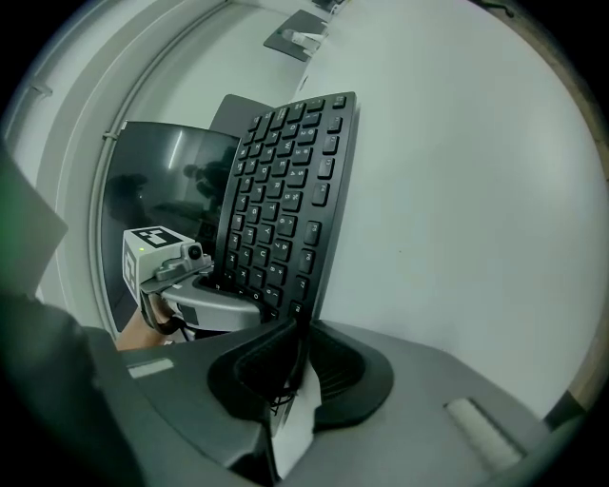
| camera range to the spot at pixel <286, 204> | 12 cm |
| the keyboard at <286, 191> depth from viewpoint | 12 cm |
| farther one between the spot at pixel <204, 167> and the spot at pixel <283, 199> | The spot at pixel <204, 167> |
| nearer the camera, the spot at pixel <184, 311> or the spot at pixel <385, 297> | The spot at pixel <385, 297> |
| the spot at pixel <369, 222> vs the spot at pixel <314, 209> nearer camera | The spot at pixel <369, 222> |
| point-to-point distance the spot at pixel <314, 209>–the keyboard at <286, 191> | 3 cm |
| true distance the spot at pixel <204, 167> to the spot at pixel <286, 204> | 31 cm |
